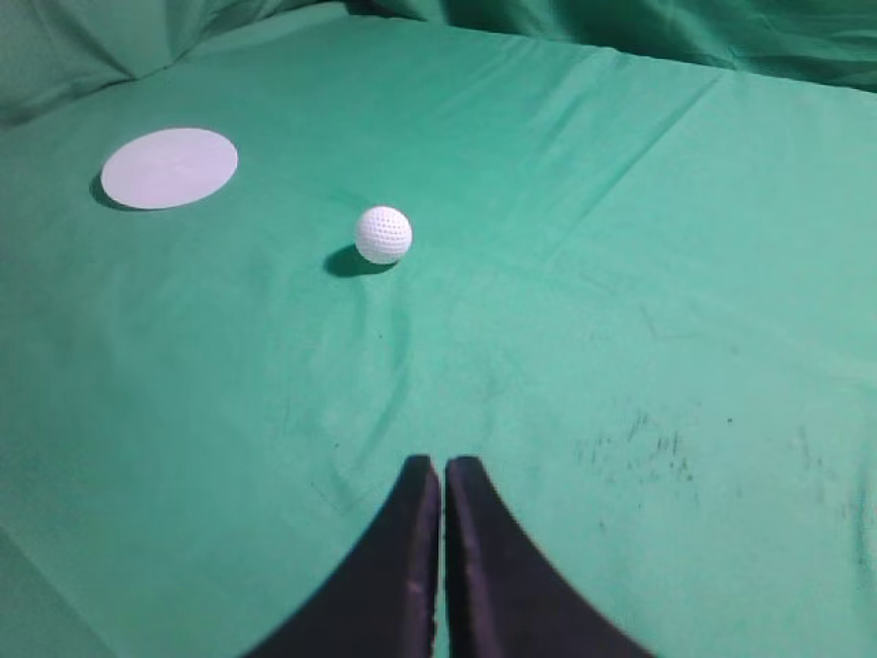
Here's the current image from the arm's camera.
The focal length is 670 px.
(1) The ball at (x=381, y=229) — how wide is it in reality (centimeters)?
Solution: roughly 3.8 centimetres
(2) Camera distance of the ball at (x=381, y=229) (centimeters)?
Solution: roughly 45.4 centimetres
(3) How far is the pale round plate at (x=171, y=167) located from the ball at (x=381, y=229) (centimeters)?
Solution: roughly 28.6 centimetres
